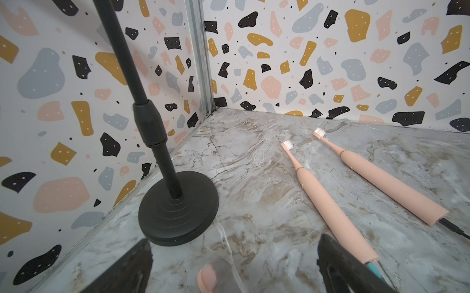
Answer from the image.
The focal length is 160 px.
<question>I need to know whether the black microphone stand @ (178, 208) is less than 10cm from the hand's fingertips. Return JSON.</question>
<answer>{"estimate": false}</answer>
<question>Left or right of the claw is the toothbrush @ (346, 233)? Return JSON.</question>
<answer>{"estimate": "right"}</answer>
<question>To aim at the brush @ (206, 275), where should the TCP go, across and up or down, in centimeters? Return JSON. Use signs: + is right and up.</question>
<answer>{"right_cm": -2.8, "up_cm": -10.3}</answer>
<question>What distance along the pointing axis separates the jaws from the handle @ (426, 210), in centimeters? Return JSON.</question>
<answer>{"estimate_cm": 8.6}</answer>
